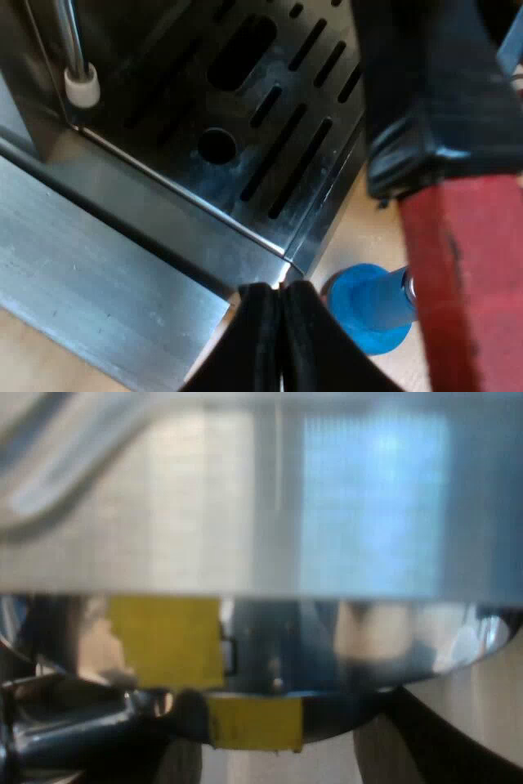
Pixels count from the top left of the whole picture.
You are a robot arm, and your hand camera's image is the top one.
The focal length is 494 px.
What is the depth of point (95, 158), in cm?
22.5
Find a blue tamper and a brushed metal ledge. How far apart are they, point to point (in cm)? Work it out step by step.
Blue tamper: at (373, 307), depth ≈ 25.3 cm
Brushed metal ledge: at (89, 277), depth ≈ 20.9 cm
Gap in the image plane ≈ 13.0 cm
Depth gap = 25.3 − 20.9 = 4.4 cm
Total distance = √(gap in the image plane² + depth gap²) = √(13.0² + 4.4²) = 13.7 cm
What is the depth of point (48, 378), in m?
0.24
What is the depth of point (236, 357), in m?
0.08
